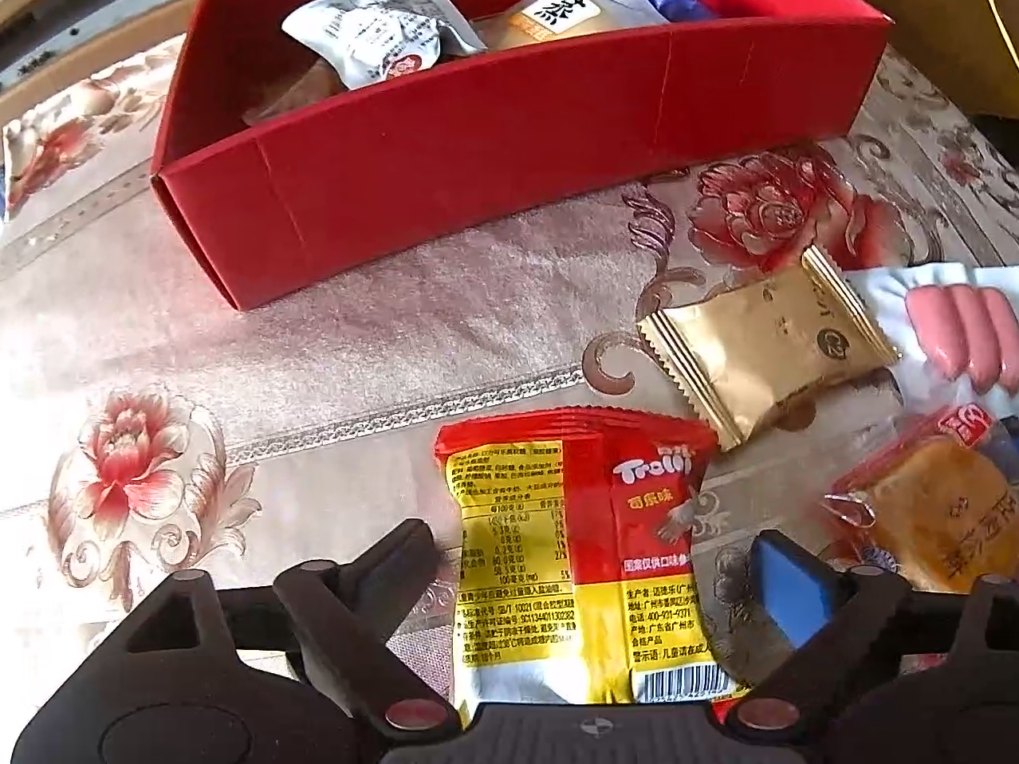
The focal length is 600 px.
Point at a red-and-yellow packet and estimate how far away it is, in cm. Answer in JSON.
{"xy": [577, 602], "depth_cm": 13.1}
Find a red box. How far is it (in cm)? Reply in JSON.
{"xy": [364, 174], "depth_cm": 16.4}
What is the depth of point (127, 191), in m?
0.218
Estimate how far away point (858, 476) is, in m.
0.163
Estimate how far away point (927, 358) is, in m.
0.186
